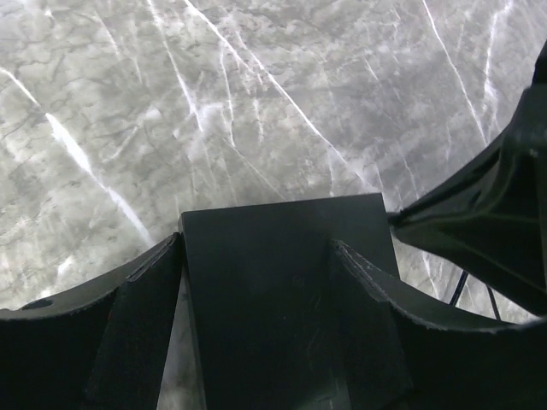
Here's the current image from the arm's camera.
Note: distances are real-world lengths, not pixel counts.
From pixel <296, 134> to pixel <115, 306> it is 5.4 in.
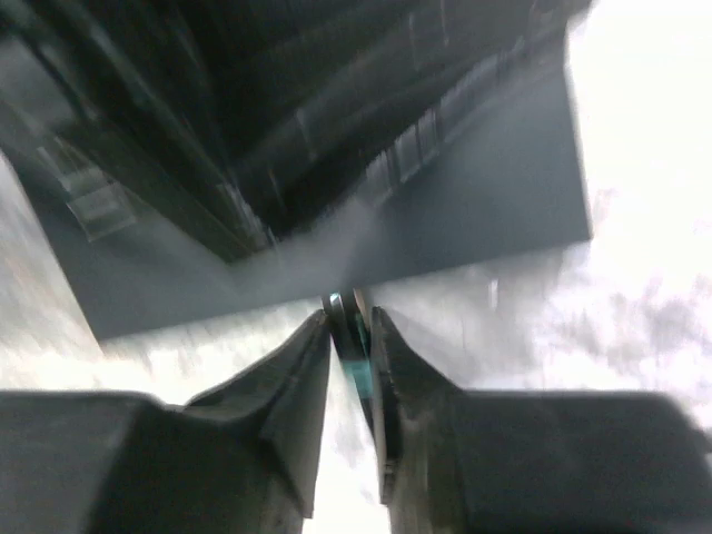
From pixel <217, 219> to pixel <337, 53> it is 1.3 in.
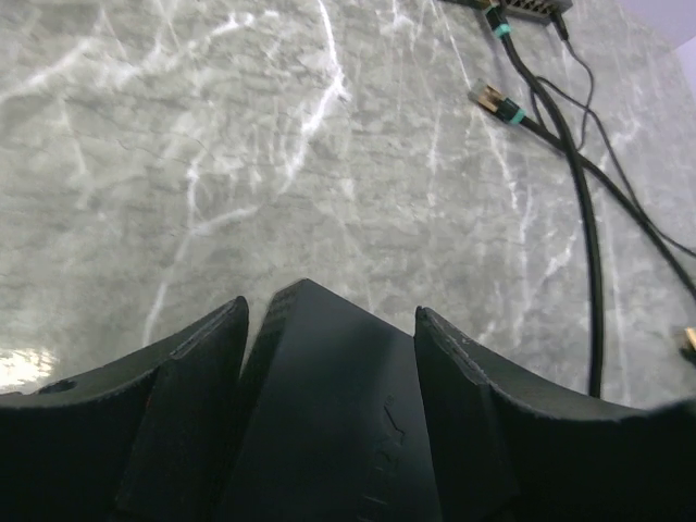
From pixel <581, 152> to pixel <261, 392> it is 13.3 in.
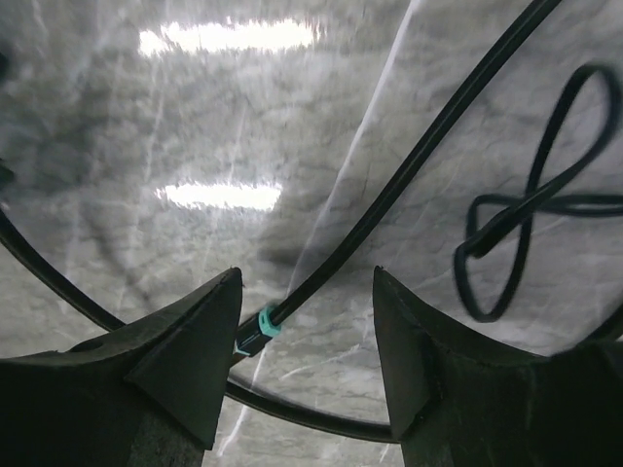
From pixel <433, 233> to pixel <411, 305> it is 2.0 in.
